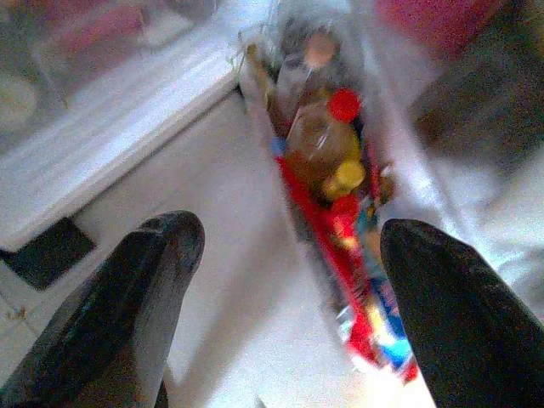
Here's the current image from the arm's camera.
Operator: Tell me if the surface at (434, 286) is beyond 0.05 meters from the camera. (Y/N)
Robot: Y.
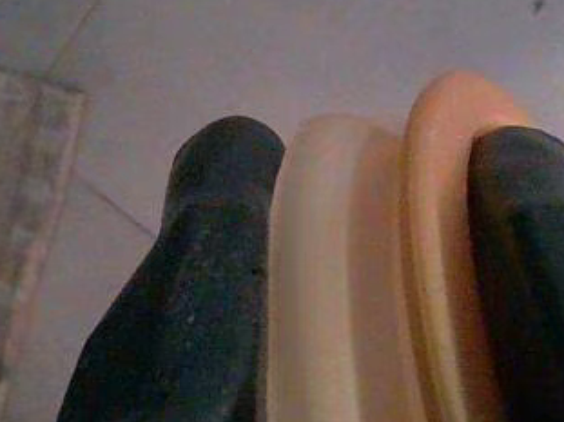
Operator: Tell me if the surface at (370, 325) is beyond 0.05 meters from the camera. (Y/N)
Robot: Y.
